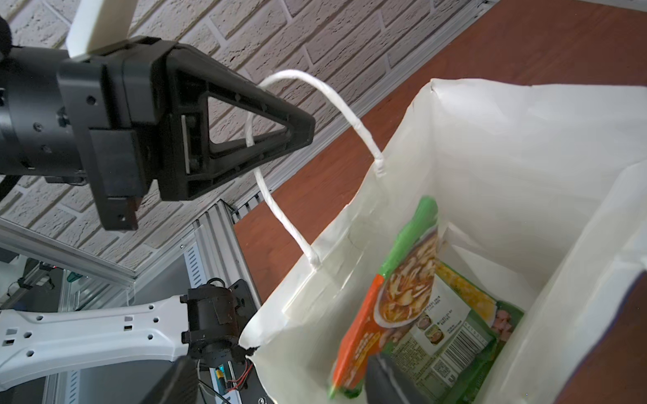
Relative to the spot at pixel (86, 79), the spot at pixel (547, 174) is further back by 10.5 cm.
Relative to the spot at pixel (20, 61), the spot at pixel (551, 110) is further back by 6.1 cm.
Relative to the spot at pixel (79, 101), the spot at pixel (451, 16) is further back by 54.7 cm.
